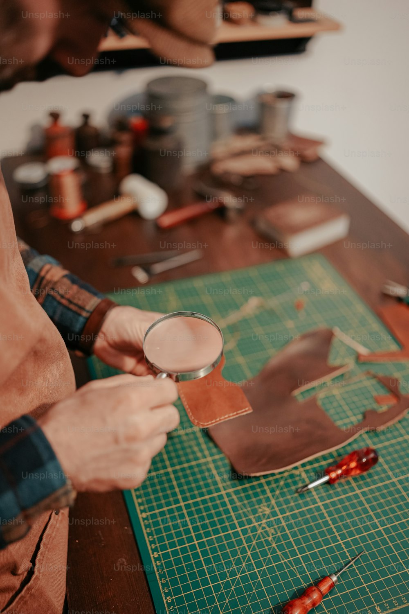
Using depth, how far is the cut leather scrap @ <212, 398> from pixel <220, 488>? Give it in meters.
around 0.127 m
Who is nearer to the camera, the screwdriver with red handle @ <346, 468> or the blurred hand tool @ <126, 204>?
the screwdriver with red handle
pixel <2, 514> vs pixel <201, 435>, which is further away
pixel <201, 435>
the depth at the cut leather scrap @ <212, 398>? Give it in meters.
around 0.842 m
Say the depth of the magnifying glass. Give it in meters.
around 0.858 m
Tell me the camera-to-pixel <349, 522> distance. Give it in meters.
around 0.839 m
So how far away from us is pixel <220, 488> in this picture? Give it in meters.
around 0.871 m
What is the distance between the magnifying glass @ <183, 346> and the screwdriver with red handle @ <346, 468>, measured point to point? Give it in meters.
around 0.273 m
